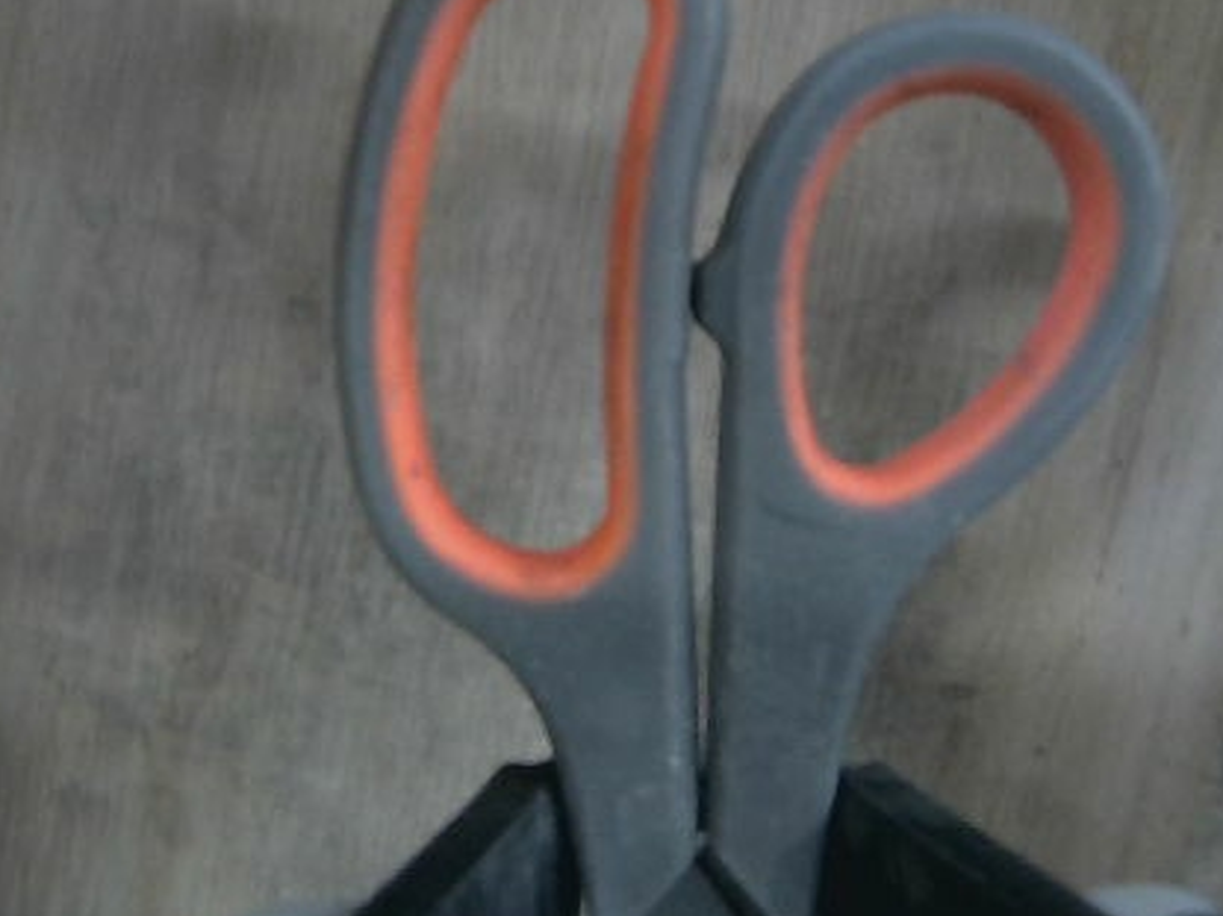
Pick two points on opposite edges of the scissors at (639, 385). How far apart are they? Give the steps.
Actual size ≈ 6.4 cm
Edges: (342, 222), (938, 550)
Apparent size = √((938 − 342)² + (550 − 222)²) = 680 px
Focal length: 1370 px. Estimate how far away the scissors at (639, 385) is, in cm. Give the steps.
Depth = focal length × actual size / apparent size = 1370 × 6.4 / 680 = 12.9 cm
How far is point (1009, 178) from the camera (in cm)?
17.9
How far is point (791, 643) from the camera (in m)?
0.127
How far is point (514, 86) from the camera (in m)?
0.176
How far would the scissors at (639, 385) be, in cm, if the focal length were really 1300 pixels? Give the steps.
Depth = focal length × actual size / apparent size = 1300 × 6.4 / 680 = 12.2 cm
